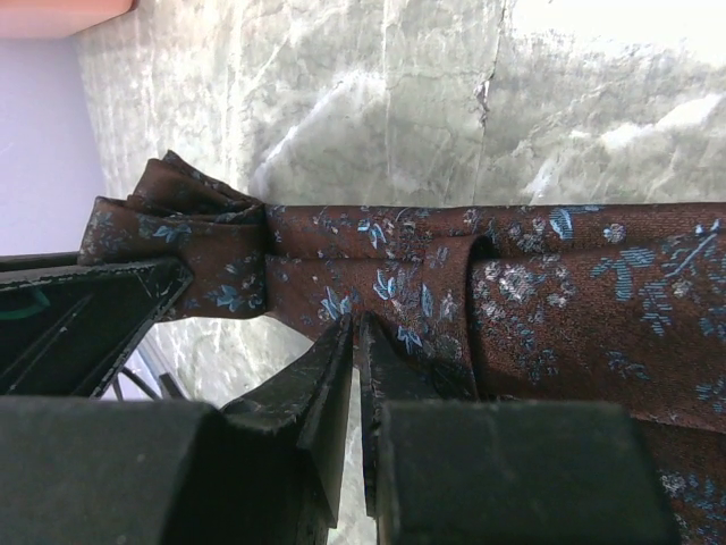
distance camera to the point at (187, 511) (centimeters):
4
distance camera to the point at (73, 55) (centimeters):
47
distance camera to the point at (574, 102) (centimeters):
9
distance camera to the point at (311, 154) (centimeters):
16
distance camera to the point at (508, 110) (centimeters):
10
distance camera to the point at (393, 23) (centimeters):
12
